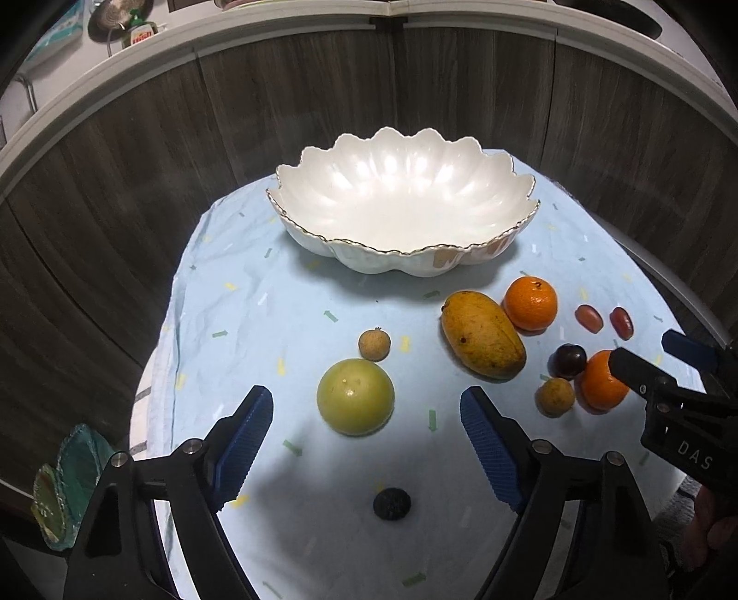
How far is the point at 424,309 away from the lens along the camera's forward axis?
23.3 centimetres

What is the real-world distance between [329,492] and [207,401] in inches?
4.62

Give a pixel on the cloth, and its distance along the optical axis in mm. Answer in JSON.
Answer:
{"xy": [258, 323], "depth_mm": 235}

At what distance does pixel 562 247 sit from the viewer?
0.263 m

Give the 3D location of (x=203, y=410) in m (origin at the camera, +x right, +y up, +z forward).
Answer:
(-0.126, -0.076, 0.186)

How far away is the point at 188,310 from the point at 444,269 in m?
0.247

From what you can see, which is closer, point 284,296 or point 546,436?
point 546,436

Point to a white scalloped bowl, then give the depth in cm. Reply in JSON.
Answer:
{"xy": [323, 240], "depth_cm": 20.4}

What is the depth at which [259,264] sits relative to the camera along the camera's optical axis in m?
0.283

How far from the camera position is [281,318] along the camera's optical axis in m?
0.236

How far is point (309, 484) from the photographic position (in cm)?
15.3

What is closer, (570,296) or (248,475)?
(248,475)

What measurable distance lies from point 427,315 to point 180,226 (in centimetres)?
46.2

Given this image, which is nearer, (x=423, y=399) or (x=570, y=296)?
(x=423, y=399)

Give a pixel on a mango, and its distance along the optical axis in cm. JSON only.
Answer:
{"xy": [482, 339], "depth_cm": 17.5}

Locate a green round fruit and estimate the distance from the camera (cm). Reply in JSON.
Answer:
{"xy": [355, 397], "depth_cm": 15.0}

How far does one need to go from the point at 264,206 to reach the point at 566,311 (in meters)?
0.388

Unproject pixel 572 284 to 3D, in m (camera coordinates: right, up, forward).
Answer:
(0.210, 0.029, 0.230)

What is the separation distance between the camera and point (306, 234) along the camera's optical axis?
20.9 centimetres

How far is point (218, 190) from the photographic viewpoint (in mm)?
439

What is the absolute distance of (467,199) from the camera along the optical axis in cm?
31.8
